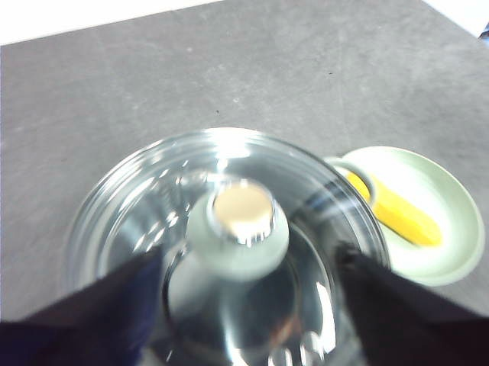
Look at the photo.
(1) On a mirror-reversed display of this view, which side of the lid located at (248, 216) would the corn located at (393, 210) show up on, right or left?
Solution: left
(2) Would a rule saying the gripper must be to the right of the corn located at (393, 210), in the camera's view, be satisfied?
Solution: no
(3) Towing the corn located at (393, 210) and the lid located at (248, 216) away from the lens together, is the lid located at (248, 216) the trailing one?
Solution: yes
